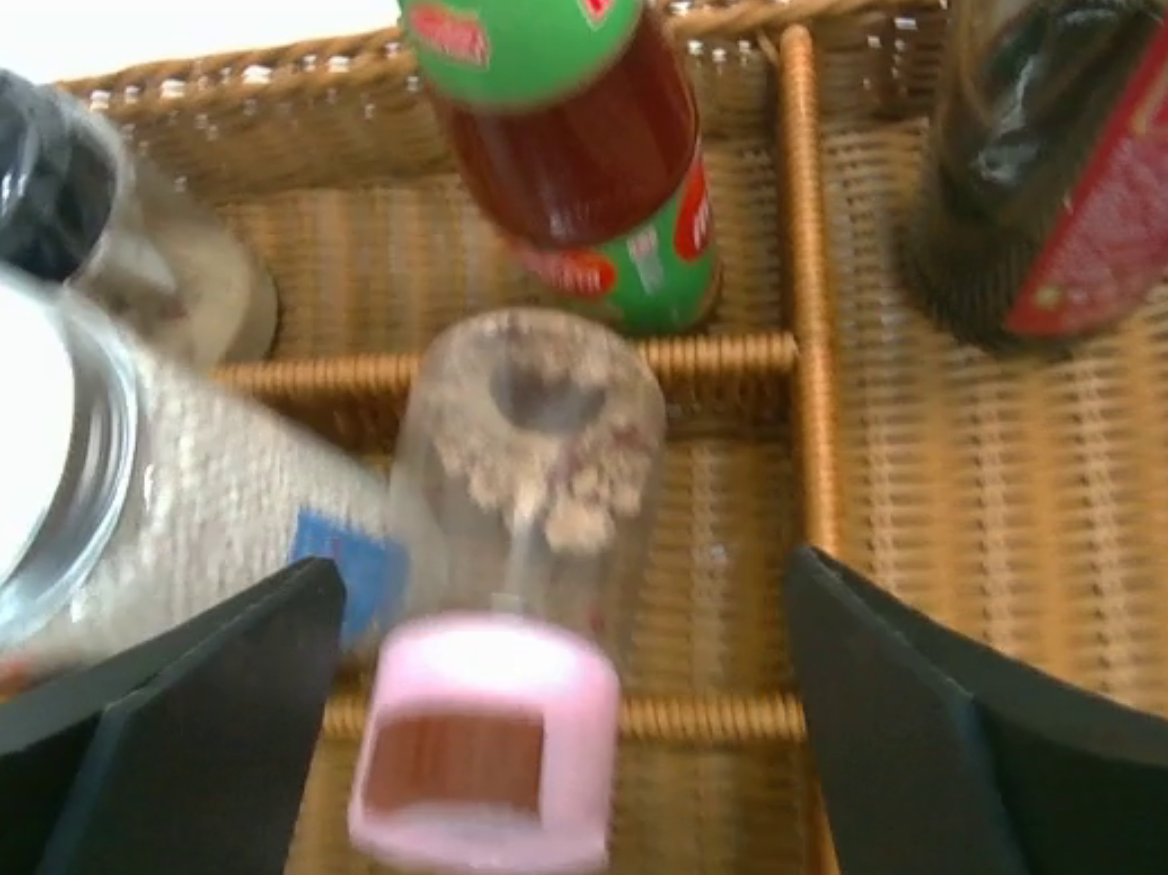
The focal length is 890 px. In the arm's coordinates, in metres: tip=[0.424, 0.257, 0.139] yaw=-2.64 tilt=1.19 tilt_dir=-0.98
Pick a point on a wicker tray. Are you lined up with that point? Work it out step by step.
Wicker tray: at (1065, 508)
Going straight down, the gripper lands at: (588, 592)
Error right in the image ≈ 0.112 m
Error up in the image ≈ 0.029 m
Image right, in the arm's axes = (cos(yaw), sin(yaw)) = (cos(-2.64), sin(-2.64)) = (-0.877, -0.481)
Image up, in the arm's axes = (-sin(yaw), cos(yaw)) = (0.481, -0.877)
Move = error right × image right + error up × image up = 0.112 × (-0.877, -0.481) + 0.029 × (0.481, -0.877) = (-0.084, -0.079) m
Target = tip + move = (0.424, 0.257) + (-0.084, -0.079) = (0.340, 0.178) m
Distance to move = √((-0.084)² + (-0.079)²) = 0.115 m
Lined up (within 0.02 m)? 0.115 ≥ 0.02, so no
